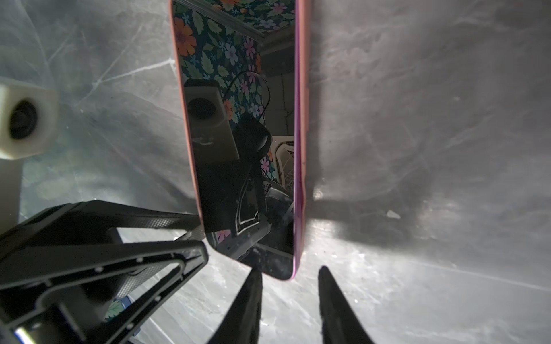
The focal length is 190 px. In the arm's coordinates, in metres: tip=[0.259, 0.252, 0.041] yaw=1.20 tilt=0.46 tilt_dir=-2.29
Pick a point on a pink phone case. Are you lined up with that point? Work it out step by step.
Pink phone case: pixel (303, 119)
Where the gripper would land: (293, 260)
Gap right in the picture ≈ 0.000 m
Gap up in the picture ≈ 0.069 m
Picture right, in the arm's axes = (cos(yaw), sin(yaw)) = (cos(1.20), sin(1.20)) = (0.362, 0.932)
Picture up, in the arm's axes = (-sin(yaw), cos(yaw)) = (-0.932, 0.362)
Move = gap right * picture right + gap up * picture up = 0.000 * (0.362, 0.932) + 0.069 * (-0.932, 0.362) = (-0.064, 0.025) m
Target = tip + move = (0.259, 0.252) + (-0.064, 0.025) = (0.195, 0.277) m
Length of the move = sqrt((-0.064)^2 + 0.025^2) = 0.069 m
Lined up (within 0.02 m)? 0.069 >= 0.02, so no
